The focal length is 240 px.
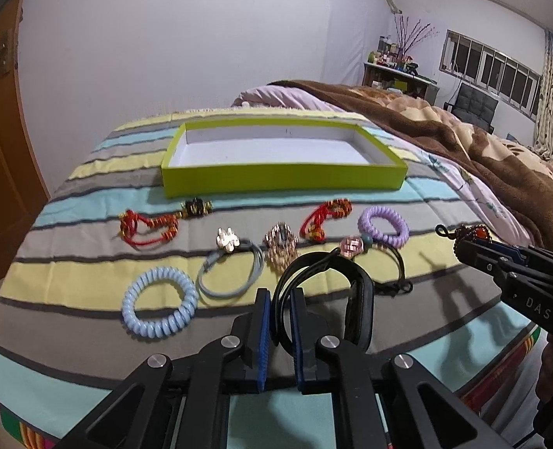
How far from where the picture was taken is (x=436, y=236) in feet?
0.702

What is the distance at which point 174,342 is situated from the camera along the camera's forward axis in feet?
0.397

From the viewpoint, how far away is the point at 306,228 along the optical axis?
20.7 cm

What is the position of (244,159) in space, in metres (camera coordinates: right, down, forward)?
(-0.040, -0.082, 0.292)

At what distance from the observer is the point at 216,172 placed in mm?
216

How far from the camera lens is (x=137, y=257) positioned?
0.547 ft

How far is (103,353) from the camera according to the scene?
10.4 centimetres

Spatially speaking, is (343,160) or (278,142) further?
(278,142)

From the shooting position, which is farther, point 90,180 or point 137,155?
point 137,155

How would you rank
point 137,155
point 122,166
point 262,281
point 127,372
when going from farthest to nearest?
point 137,155 → point 122,166 → point 262,281 → point 127,372

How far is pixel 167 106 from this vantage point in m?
1.118

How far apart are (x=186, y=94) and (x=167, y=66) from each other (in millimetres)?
219

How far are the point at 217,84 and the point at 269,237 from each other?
54.84 inches

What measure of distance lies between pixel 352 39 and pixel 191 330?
2.470 meters

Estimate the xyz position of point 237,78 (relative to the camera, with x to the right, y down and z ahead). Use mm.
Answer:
(-250, -920, 1291)

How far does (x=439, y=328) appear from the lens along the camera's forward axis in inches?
5.28

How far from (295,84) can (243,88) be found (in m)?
0.801

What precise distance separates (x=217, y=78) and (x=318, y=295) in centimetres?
145.2

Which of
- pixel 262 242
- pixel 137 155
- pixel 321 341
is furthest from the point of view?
pixel 137 155

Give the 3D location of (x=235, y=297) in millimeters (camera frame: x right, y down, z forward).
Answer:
(-27, 48, 151)

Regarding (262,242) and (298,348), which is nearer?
(298,348)

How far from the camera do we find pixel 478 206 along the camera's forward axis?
1.415ft

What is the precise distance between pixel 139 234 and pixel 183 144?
17.6cm
